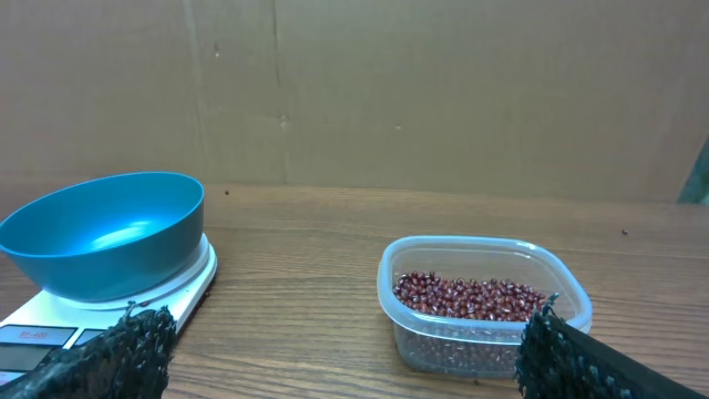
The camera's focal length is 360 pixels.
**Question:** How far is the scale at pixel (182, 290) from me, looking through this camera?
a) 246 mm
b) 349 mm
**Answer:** b)

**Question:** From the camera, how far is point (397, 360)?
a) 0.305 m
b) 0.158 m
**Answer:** a)

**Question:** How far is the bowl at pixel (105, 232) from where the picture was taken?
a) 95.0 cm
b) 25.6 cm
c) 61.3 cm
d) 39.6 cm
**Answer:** d)

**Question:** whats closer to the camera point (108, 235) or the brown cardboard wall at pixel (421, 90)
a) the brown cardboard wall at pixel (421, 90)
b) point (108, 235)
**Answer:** b)

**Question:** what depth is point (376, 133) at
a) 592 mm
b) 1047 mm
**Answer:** a)

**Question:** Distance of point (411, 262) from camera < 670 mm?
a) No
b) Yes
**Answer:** b)

